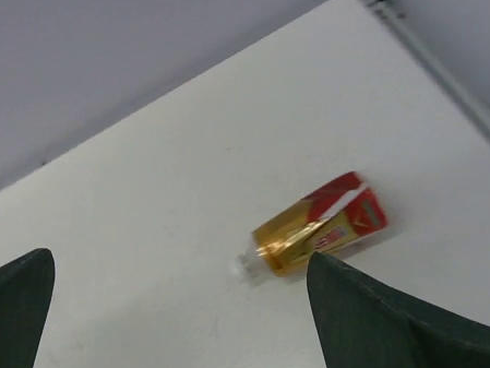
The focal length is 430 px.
Does the bottle at x=342, y=212 sit on the left-hand side of the gripper in this picture? nope
Given the gripper's current pointing direction, how far ahead of the fingertips is the bottle at x=342, y=212? Report lengths in cm. Reply in plain English. That'd be 20.1 centimetres.
